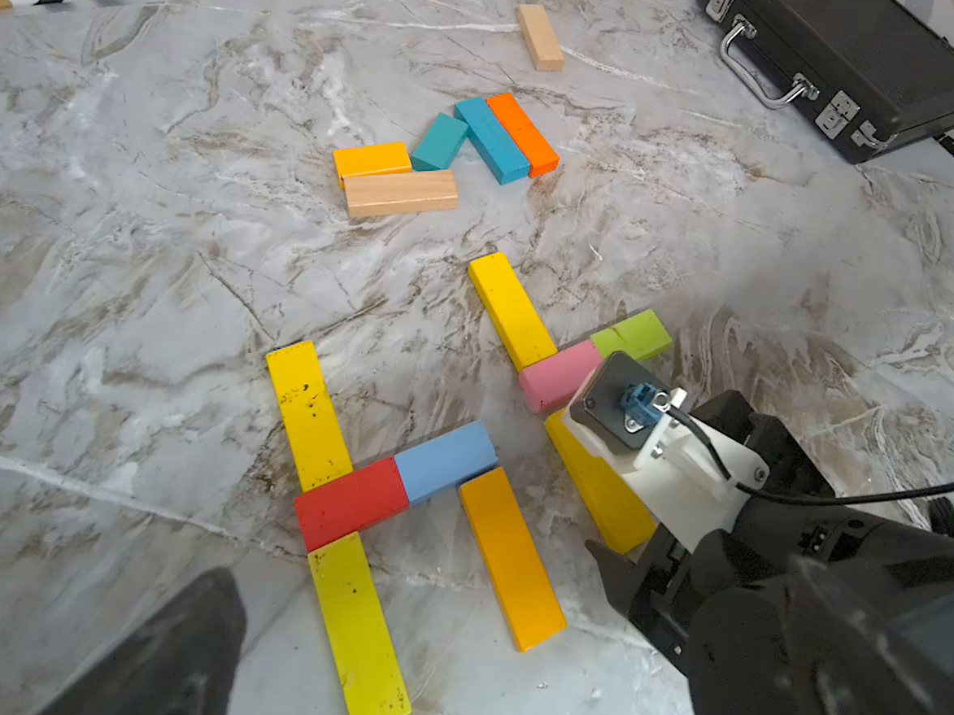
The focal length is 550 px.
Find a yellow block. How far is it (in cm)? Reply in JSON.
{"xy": [337, 565], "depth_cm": 30.1}
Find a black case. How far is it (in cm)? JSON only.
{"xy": [890, 88], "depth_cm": 56.0}
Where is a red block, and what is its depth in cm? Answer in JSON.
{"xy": [354, 501], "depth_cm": 31.9}
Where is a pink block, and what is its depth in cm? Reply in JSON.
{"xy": [549, 382], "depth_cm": 37.9}
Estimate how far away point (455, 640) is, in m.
0.305
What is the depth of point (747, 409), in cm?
28.8
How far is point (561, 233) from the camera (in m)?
0.470
